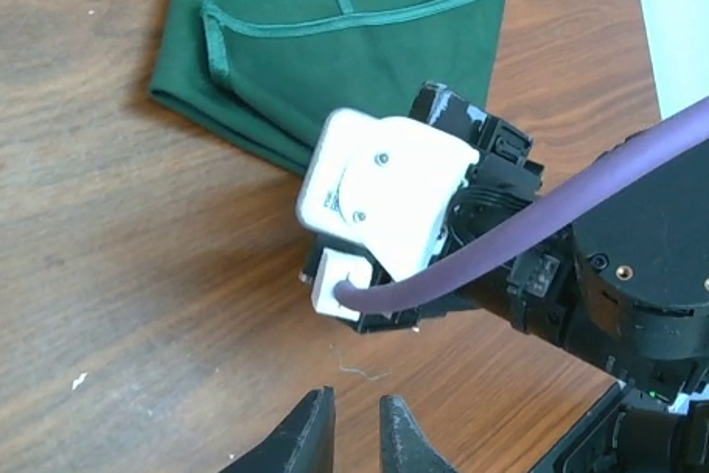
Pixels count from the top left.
Prompt: Is the cloth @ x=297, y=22 sitting left or right of the fingertips? Reply in plain English.
Response: For alignment with the cloth, the direction of travel is left.

Prompt: So how far away from us is the cloth in this picture? Give it in centimetres. Reply in plain English.
Response: The cloth appears at a camera distance of 34.8 cm.

